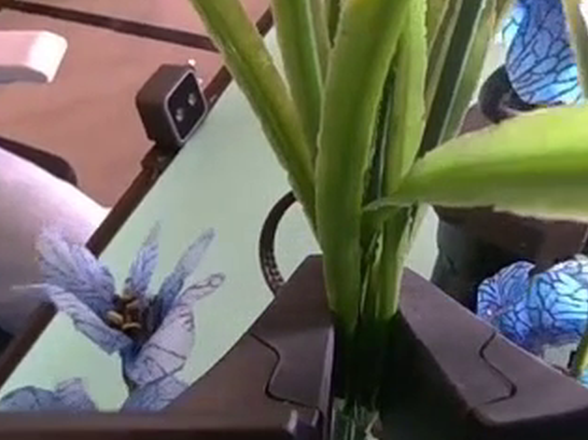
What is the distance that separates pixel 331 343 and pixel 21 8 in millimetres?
2630

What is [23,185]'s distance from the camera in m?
0.729

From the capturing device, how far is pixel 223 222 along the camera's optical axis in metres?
0.415

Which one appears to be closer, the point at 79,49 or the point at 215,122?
the point at 215,122

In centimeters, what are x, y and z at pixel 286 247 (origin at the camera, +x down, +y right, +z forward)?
(1.7, -0.5, 39.9)

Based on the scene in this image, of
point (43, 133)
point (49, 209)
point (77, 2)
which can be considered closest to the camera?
point (49, 209)

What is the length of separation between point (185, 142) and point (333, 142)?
1.297ft

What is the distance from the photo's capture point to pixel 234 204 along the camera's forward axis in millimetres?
424

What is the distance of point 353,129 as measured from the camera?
3.08 inches

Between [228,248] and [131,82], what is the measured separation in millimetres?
1694

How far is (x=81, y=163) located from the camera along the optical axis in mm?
1745

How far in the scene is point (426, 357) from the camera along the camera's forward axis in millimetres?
73

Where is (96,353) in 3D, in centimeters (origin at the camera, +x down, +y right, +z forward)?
(7.9, -11.7, 36.6)

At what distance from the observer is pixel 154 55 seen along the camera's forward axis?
204.3 centimetres

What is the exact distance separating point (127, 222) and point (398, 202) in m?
0.358

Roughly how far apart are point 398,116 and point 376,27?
0.64 inches

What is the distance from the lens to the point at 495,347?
7.1cm

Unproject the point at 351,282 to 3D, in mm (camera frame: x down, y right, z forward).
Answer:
(9, 9, 90)

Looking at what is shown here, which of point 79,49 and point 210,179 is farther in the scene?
point 79,49

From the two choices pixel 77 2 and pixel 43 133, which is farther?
pixel 77 2

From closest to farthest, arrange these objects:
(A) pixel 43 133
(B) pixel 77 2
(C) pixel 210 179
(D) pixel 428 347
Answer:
1. (D) pixel 428 347
2. (C) pixel 210 179
3. (A) pixel 43 133
4. (B) pixel 77 2

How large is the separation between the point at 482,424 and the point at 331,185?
37 millimetres

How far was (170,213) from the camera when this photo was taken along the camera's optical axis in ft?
1.385
